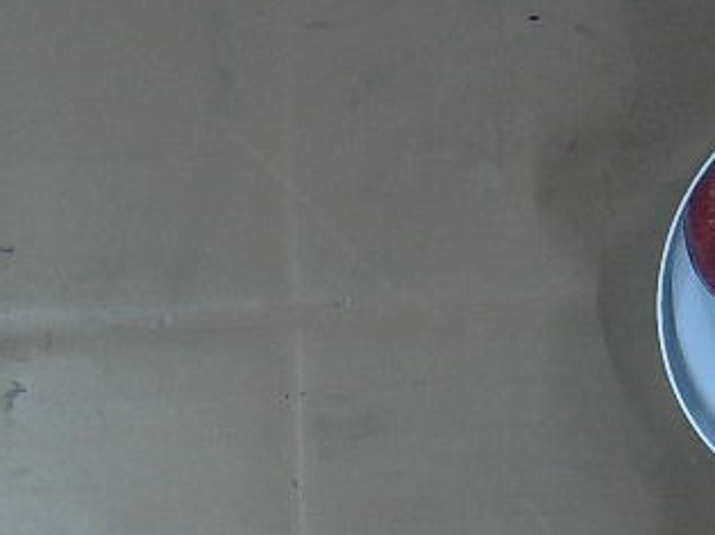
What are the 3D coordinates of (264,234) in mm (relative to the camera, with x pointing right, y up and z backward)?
(-39, 14, -441)

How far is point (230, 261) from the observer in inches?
17.31

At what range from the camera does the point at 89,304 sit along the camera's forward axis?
0.435m

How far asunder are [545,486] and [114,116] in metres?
0.240

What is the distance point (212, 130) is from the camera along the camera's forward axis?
43.9 centimetres

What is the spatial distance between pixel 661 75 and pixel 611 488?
0.175m

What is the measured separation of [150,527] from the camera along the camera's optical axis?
437mm

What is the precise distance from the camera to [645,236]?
45.2cm

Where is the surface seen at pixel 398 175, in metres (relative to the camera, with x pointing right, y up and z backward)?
(0.017, 0.038, -0.445)

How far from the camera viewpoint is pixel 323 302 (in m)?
0.443

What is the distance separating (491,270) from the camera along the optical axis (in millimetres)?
448

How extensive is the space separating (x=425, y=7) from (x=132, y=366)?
0.630ft

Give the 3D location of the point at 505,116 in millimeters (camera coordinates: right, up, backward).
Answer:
(61, 62, -448)

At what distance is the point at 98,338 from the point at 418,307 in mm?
136

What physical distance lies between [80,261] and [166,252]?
0.119 feet

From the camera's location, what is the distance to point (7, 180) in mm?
433

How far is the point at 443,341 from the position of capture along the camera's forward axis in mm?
447

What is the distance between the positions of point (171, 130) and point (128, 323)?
0.082 m
